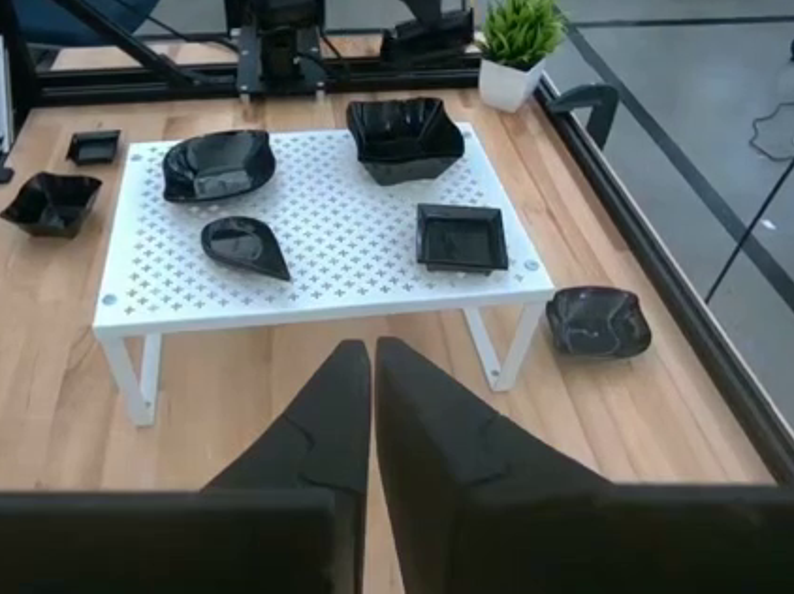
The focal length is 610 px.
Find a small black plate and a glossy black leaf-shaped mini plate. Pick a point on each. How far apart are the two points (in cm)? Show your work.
Small black plate: at (460, 230), depth ≈ 44.4 cm
Glossy black leaf-shaped mini plate: at (217, 164), depth ≈ 48.0 cm
Offset in the image plane ≈ 19.1 cm
Depth offset = 48.0 - 44.4 = 3.6 cm
Straight-line distance = √(offset in the image plane² + depth offset²) = √(19.1² + 3.6²) = 19.4 cm
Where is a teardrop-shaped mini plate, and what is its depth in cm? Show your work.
Location: (238, 237)
Edges: (202, 232), (280, 252)
Span in pixels = √((280 - 202)² + (252 - 232)²) = 81 px
Physical span ≈ 6.0 cm
Depth = focal length · physical span / span in pixels = 610 · 6.0 / 81 = 45.2 cm
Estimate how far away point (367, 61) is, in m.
0.916
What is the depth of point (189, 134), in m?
0.806
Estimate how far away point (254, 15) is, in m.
0.809
